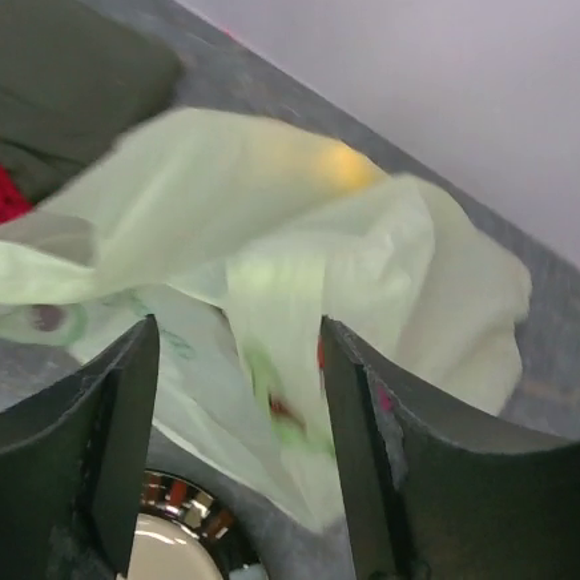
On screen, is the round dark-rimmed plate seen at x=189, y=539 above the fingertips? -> no
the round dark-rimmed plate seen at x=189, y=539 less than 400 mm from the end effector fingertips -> yes
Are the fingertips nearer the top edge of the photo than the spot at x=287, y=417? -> yes
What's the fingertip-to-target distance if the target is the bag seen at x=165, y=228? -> approx. 212 mm
